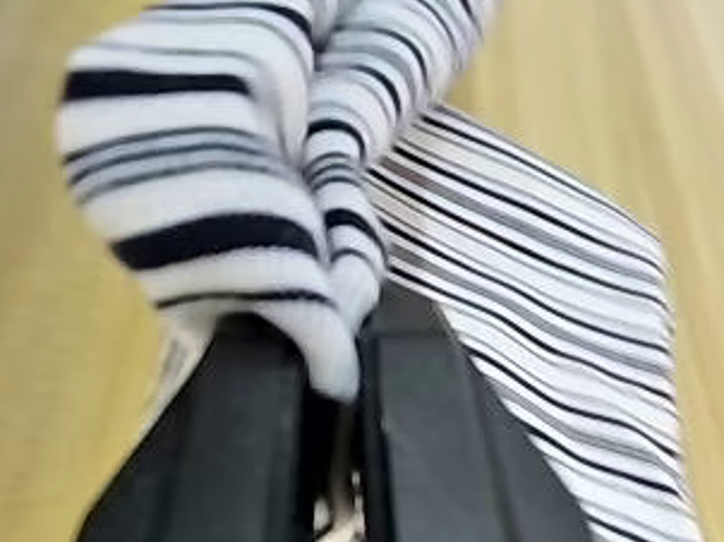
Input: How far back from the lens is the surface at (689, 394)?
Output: 317 millimeters
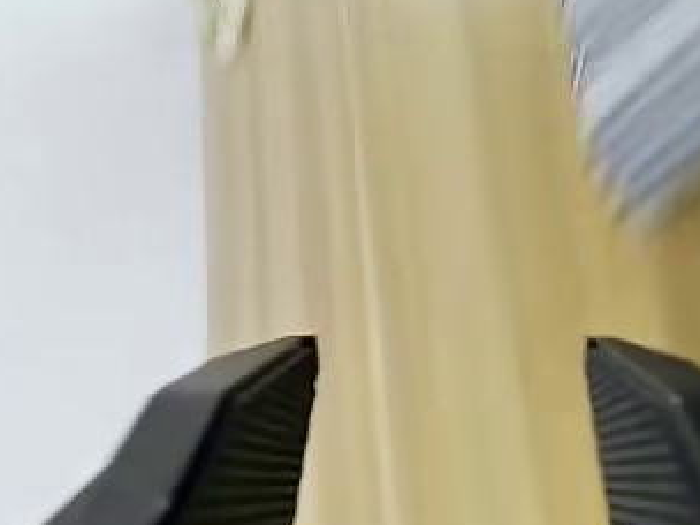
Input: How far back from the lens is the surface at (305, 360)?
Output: 98 millimeters
